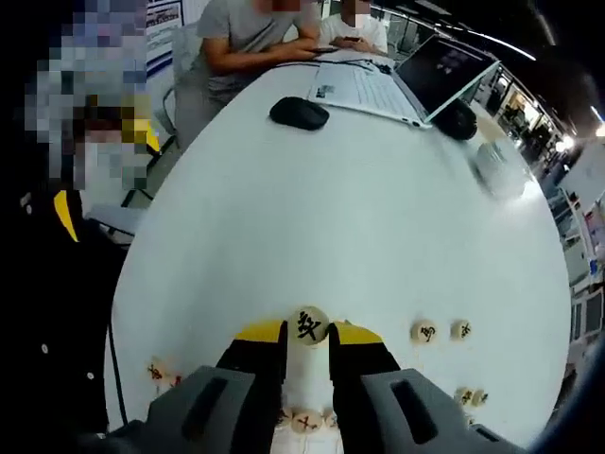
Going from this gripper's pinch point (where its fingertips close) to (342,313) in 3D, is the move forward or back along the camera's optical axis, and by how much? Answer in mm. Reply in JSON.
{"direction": "forward", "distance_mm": 42}

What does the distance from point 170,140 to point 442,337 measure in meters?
1.77

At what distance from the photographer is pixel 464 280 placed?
0.622 feet

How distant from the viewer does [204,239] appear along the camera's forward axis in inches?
7.66

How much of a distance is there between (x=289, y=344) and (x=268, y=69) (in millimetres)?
801

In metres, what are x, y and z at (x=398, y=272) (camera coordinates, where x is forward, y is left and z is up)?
(0.192, -0.095, -0.047)

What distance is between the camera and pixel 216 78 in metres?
0.56

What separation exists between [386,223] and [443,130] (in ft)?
1.17

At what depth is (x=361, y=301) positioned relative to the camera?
0.18 m

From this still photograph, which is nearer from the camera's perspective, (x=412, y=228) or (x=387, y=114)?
(x=412, y=228)

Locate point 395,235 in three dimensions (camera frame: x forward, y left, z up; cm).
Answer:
(21.3, -9.9, -0.8)

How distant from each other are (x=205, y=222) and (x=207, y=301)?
8.8cm

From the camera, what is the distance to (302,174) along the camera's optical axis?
245 mm

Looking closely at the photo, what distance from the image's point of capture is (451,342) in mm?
153

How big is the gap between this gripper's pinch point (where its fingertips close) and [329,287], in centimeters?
5.4

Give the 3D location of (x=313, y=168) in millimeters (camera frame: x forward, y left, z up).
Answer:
(251, -6, 77)

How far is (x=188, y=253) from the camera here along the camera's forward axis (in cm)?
18.5

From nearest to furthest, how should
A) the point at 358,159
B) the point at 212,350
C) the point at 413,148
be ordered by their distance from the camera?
the point at 212,350 → the point at 358,159 → the point at 413,148

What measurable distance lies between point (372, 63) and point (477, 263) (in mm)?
750

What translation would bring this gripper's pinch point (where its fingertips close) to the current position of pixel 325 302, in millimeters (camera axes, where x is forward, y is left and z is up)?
(46, -4, -13)

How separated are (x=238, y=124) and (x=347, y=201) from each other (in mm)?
234

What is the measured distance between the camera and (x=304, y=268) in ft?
0.62

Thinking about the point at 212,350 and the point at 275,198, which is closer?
the point at 212,350

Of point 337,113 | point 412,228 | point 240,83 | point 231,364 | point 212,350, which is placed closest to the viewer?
point 231,364

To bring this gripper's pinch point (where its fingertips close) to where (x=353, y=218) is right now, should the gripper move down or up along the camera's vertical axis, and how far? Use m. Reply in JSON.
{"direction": "up", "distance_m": 0.065}

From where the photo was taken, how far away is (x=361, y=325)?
0.17 m

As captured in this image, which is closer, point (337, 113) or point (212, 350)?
point (212, 350)
